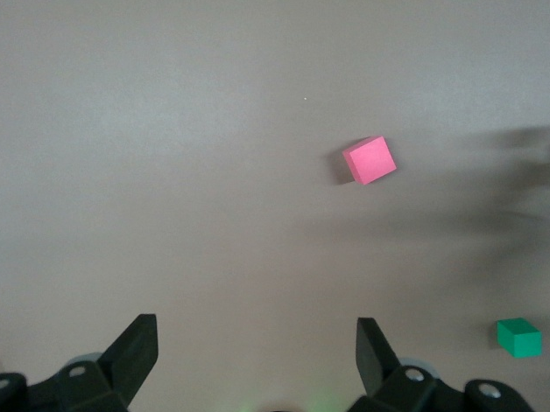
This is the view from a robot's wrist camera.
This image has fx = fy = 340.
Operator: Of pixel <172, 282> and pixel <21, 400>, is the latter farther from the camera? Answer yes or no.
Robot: No.
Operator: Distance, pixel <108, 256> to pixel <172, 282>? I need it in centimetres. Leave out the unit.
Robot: 13.1
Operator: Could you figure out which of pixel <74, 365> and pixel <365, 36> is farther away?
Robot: pixel <365, 36>
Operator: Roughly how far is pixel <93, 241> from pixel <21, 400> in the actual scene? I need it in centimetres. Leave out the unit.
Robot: 60.6
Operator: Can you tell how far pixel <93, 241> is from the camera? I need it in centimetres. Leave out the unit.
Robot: 64.0
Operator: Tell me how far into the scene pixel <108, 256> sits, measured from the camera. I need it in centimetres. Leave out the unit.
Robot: 64.5
